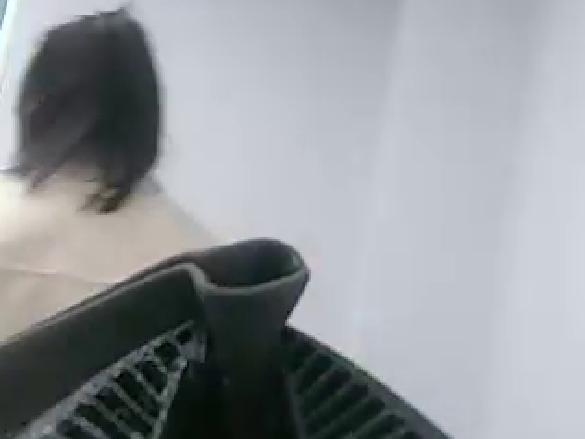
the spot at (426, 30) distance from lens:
1.81 m
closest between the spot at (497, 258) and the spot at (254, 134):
The spot at (497, 258)
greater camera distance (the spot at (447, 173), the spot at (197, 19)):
The spot at (197, 19)
